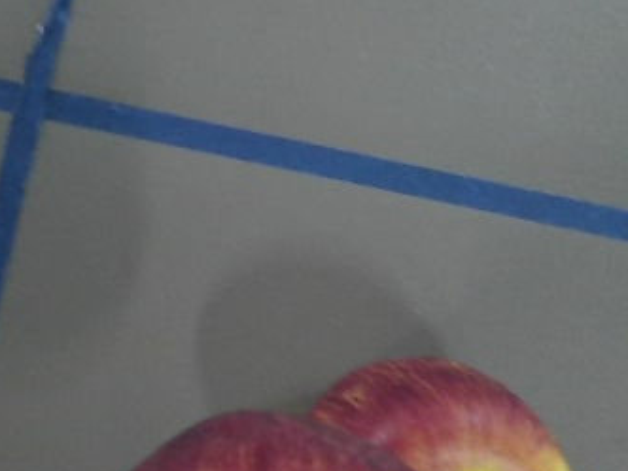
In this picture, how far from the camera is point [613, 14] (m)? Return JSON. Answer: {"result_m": 0.292}
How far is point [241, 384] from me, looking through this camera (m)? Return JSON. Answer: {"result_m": 0.267}
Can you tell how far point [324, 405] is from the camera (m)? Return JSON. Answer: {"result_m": 0.232}
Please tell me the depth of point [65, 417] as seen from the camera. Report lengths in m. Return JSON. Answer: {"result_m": 0.257}
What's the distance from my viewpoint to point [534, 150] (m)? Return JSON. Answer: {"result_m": 0.285}
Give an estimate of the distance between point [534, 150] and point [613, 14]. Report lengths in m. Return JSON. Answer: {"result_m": 0.053}
